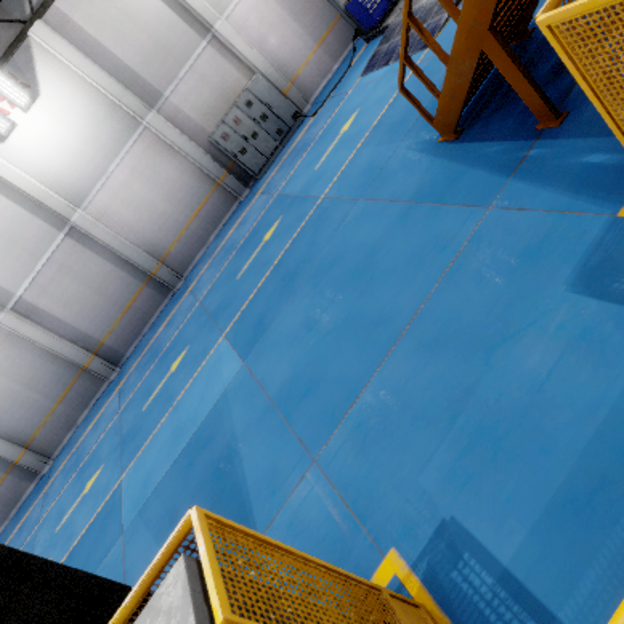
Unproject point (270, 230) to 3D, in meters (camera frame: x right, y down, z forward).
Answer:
(-1.10, -2.22, 13.99)

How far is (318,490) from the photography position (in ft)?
20.3

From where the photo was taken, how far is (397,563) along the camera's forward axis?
185 inches

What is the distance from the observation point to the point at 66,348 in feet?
59.1

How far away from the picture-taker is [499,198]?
6586 millimetres

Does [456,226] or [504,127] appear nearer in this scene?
[456,226]

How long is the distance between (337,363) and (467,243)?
248 cm

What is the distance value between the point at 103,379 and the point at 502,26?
16.9 meters

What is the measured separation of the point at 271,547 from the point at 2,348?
17202 millimetres

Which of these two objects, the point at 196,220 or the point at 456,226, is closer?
the point at 456,226

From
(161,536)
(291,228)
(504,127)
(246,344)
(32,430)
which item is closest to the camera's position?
(504,127)

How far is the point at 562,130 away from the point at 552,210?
1.41 metres

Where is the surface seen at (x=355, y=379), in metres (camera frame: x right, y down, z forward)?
(0.60, 0.90, 6.87)

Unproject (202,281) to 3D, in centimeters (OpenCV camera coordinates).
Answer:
(-346, -98, 1666)

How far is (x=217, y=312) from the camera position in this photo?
44.4 ft

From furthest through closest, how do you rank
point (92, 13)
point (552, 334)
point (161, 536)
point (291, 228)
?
point (92, 13) > point (291, 228) > point (161, 536) > point (552, 334)

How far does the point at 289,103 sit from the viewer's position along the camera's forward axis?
18.3m

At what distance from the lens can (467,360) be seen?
5.42 m

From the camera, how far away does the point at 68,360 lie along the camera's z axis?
59.7 ft

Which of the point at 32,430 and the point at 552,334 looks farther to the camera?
the point at 32,430

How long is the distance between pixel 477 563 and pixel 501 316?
246 centimetres

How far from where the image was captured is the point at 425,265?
7.06m

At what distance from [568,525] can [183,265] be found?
55.5ft
